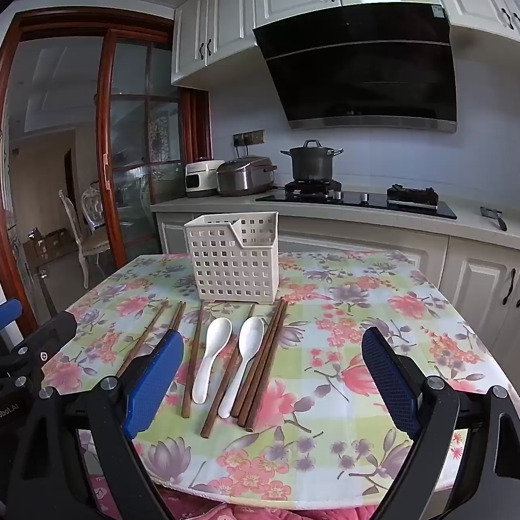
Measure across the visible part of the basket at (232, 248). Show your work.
True span ~ 16.3 cm
Edges: (231, 213), (232, 300)
Span in pixels = sqrt((232 - 231)**2 + (300 - 213)**2) = 87 px
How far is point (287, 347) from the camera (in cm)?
32.9
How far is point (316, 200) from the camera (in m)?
0.958
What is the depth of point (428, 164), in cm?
102.3
